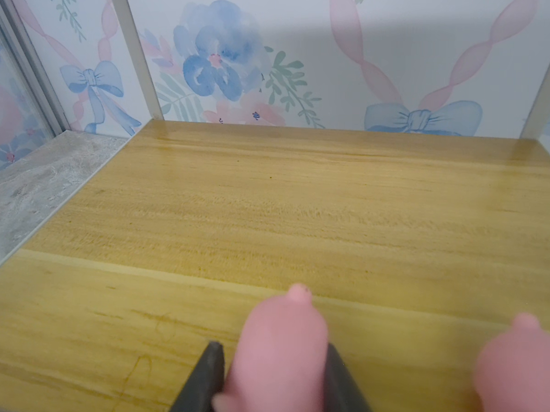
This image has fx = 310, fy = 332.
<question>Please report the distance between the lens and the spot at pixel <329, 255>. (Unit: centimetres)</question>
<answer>14.8cm from the camera.</answer>
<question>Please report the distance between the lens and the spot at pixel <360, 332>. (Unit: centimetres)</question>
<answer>12.1cm from the camera.</answer>
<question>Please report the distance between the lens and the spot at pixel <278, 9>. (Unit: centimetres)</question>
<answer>39.1cm from the camera.</answer>
